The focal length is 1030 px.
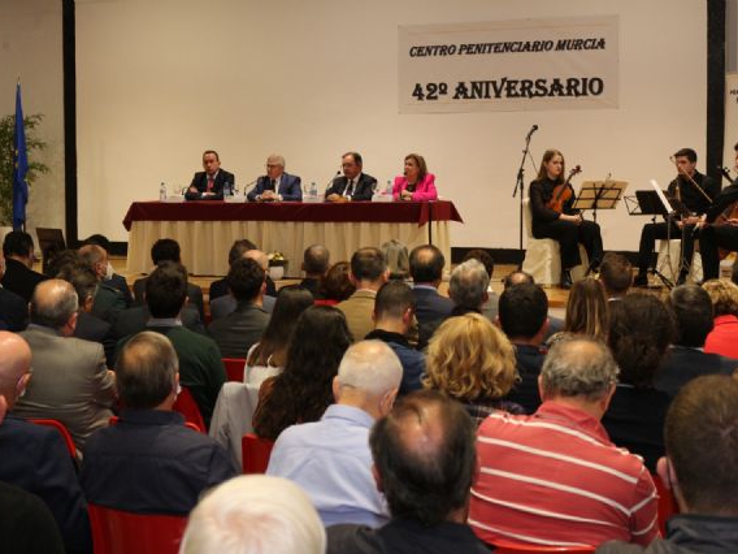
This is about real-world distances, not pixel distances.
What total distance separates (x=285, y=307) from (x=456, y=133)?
894cm

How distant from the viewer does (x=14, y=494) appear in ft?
6.58

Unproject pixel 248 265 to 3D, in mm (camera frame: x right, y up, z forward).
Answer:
(-574, 53, 4928)

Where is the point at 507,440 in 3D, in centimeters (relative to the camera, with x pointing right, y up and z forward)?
(34, -40, 254)

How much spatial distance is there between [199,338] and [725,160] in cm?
884

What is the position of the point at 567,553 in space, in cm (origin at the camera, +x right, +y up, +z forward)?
(42, -58, 219)

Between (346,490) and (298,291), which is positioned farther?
(298,291)

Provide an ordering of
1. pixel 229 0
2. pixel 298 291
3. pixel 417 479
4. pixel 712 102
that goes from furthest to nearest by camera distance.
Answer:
1. pixel 229 0
2. pixel 712 102
3. pixel 298 291
4. pixel 417 479

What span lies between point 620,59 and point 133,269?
592 cm

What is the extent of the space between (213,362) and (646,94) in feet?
29.1

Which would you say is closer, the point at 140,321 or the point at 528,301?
the point at 528,301

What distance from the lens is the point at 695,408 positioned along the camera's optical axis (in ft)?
5.97

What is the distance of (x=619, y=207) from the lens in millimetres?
11937

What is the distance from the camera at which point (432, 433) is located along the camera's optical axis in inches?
74.3

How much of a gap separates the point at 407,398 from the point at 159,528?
3.02 feet

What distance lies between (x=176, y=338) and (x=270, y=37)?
32.6ft

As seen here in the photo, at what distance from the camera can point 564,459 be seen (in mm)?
2456

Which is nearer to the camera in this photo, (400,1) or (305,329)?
(305,329)

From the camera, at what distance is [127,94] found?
14.3 m

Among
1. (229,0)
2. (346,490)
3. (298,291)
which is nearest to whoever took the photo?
(346,490)

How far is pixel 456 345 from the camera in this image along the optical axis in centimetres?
315

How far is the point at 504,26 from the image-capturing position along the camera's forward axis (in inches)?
479

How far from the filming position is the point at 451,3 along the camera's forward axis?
12.4 m
